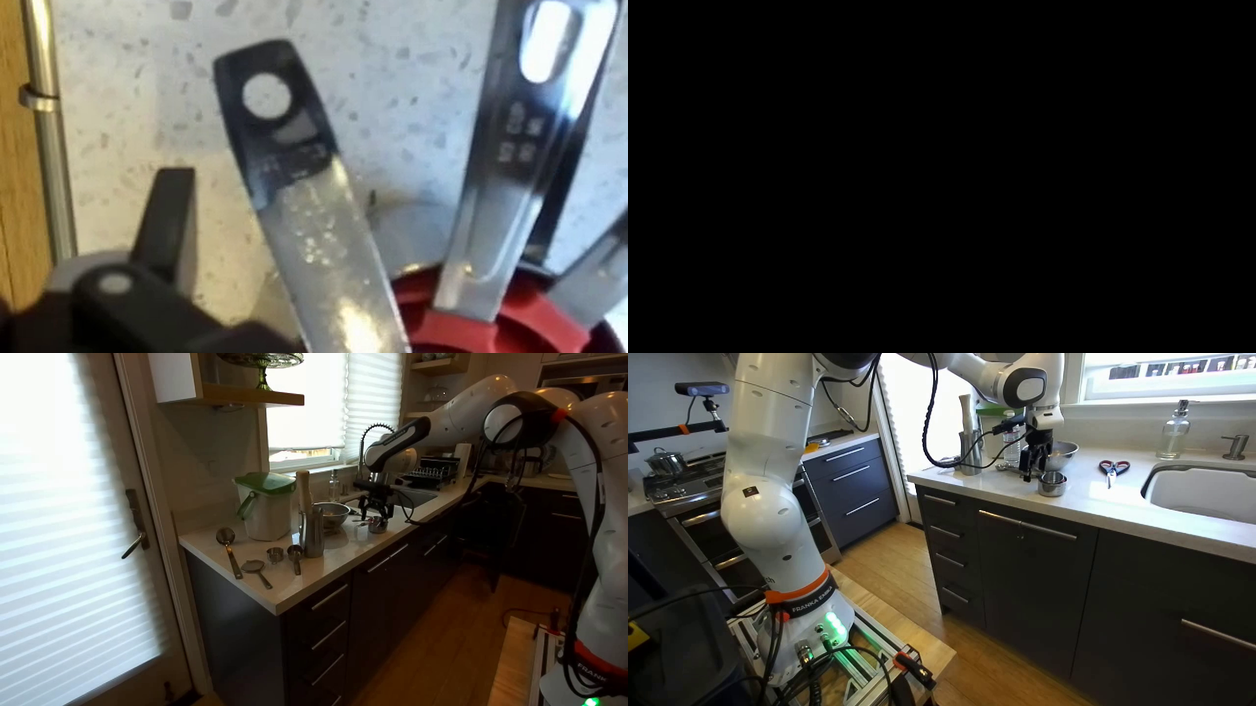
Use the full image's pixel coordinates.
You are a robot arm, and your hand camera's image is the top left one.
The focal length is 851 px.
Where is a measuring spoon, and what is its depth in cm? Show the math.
Location: (328, 268)
Edges: (263, 233), (355, 198)
Apparent size = sqrt((355 - 263)**2 + (233 - 198)**2) = 98 px
Actual size ~ 1.8 cm
Depth = focal length * actual size / apparent size = 851 * 1.8 / 98 = 15.6 cm
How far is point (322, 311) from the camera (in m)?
0.154
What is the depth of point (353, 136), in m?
0.206
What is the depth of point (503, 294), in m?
0.163
